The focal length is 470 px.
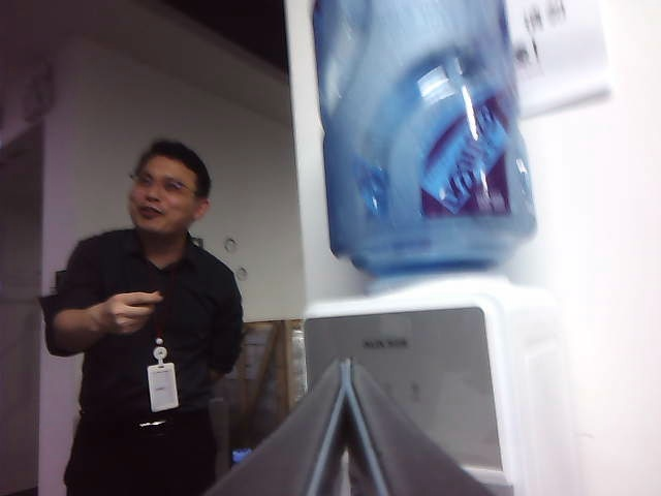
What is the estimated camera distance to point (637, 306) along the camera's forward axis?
1.948 ft

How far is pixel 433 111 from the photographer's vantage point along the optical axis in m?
0.509

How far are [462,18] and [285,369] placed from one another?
1924 mm

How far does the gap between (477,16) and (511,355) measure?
36.6 centimetres

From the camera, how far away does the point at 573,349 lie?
632mm

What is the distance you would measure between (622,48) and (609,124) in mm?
96

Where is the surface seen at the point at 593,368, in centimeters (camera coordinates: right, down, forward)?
(33.8, 16.0, 62.1)

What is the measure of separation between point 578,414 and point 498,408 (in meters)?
0.265

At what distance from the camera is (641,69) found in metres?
0.581

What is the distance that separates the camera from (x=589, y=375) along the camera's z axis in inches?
24.55

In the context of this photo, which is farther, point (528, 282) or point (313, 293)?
point (313, 293)

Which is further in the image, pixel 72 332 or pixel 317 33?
pixel 72 332

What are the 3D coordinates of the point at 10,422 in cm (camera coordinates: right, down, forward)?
(-205.9, 110.9, 296.5)

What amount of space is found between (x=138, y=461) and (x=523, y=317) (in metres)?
0.991

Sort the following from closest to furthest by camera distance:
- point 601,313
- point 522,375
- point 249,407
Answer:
point 522,375
point 601,313
point 249,407

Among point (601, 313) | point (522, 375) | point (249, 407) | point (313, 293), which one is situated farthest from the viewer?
point (249, 407)

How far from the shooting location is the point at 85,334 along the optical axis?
35.41 inches

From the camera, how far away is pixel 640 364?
59.3cm

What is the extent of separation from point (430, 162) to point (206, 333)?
34.09 inches

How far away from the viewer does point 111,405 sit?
3.513 ft

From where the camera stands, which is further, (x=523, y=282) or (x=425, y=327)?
(x=523, y=282)

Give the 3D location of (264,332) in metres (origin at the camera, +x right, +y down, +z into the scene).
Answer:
(-0.342, 0.409, 2.246)

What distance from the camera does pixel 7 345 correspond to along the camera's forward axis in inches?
115.40
